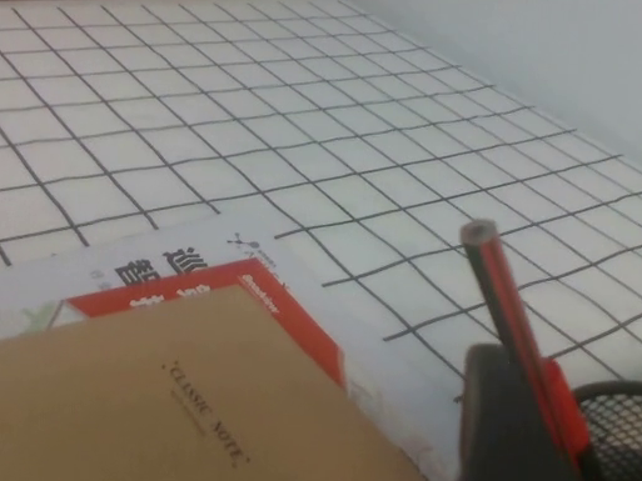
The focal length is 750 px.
What's the z-distance of the spot at pixel <580, 374> from the camera in inches? Roughly is fine. It's about 15 in away.
What's the camera-distance offset of the spot at pixel <511, 241> beyond the spot at pixel <6, 344> in inches? Roughly is fine. Depth difference is 8 in.
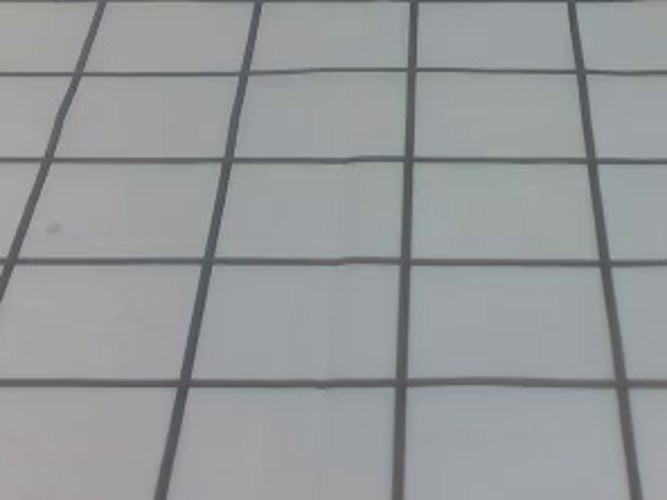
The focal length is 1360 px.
What's the z-distance of the spot at pixel <52, 447> from the camera in inches? Roughly is fine. It's about 12 in away.
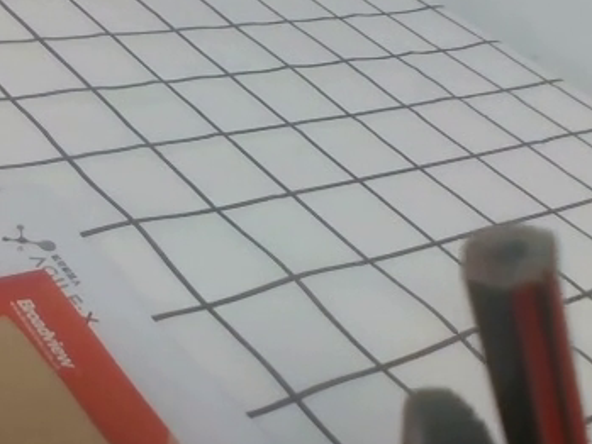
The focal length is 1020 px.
What's the z-distance of the spot at pixel <122, 422> from the camera in inches? Roughly is fine. It's about 10 in away.
